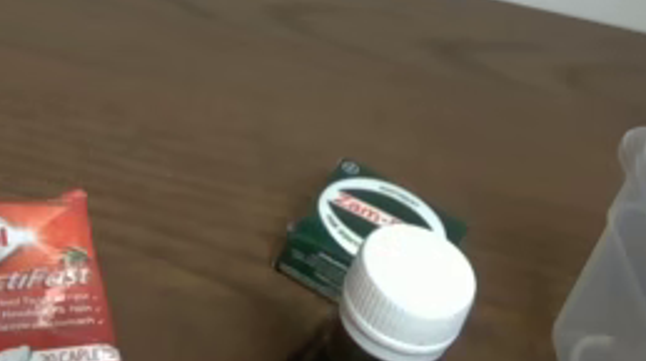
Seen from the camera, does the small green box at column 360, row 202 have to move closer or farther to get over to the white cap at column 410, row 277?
Closer.

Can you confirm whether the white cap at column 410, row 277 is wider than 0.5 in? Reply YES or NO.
YES.

